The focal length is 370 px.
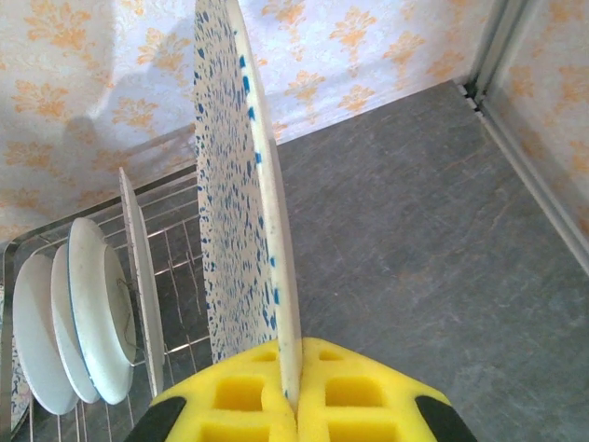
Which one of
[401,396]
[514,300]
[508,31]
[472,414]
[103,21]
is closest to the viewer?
[401,396]

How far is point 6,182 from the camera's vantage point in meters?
0.476

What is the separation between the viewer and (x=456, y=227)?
0.483m

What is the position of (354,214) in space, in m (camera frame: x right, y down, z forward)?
(0.085, -0.010, 0.516)

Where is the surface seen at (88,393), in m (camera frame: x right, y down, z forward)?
(-0.206, 0.173, 0.364)

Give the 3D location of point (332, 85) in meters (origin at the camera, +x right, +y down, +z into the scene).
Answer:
(0.053, -0.190, 0.509)

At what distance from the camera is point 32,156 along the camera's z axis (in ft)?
1.482

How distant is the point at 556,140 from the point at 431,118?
169mm

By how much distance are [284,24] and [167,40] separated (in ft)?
0.421

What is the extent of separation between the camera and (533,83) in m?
0.492

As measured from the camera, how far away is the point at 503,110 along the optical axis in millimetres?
565

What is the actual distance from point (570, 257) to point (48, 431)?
2.306 ft

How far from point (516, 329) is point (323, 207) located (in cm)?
28.5

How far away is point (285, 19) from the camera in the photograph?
39.8 cm

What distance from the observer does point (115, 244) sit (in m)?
0.557

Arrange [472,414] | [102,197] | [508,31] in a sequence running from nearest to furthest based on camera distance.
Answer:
[472,414]
[508,31]
[102,197]

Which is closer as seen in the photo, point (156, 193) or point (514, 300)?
point (514, 300)

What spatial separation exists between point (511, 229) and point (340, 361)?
0.479m

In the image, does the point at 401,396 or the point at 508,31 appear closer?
the point at 401,396

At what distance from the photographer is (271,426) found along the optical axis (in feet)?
0.184

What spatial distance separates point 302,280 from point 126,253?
0.270 meters

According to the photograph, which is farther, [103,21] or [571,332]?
[571,332]

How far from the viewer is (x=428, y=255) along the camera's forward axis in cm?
47.6
